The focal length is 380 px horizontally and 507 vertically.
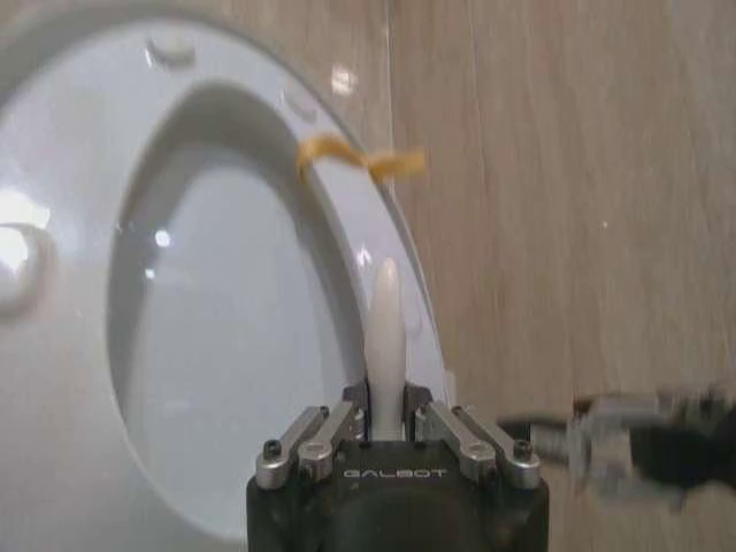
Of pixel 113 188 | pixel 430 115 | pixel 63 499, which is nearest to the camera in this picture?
pixel 63 499

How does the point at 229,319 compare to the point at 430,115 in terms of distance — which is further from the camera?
the point at 430,115

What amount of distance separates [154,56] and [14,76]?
98 mm

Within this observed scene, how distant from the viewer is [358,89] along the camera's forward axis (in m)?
0.847

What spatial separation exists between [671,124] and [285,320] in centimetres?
53.5

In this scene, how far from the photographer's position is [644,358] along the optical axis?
19.73 inches

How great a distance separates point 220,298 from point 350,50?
68.3 centimetres

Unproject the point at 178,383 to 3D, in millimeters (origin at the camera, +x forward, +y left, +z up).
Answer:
(284, 147, -56)

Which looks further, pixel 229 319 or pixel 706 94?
pixel 706 94

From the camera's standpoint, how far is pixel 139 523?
205mm

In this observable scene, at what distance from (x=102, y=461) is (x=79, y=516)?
0.021 metres

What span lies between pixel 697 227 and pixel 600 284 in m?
0.124

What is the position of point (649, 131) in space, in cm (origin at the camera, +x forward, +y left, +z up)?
(50.8, -38.7, 16.2)

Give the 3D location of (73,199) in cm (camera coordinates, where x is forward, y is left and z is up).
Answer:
(23.7, 19.1, 4.2)

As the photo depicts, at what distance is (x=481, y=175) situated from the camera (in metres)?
0.724

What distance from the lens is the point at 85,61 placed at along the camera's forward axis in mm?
280

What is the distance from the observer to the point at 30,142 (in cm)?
23.8

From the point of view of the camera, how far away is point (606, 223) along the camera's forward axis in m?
0.545

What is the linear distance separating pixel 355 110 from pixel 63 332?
71.0 centimetres

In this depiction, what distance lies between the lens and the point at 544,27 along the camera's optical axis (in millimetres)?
637

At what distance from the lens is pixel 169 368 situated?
11.12 inches

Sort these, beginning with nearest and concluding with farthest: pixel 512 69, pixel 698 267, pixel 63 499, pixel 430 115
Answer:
pixel 63 499
pixel 698 267
pixel 512 69
pixel 430 115
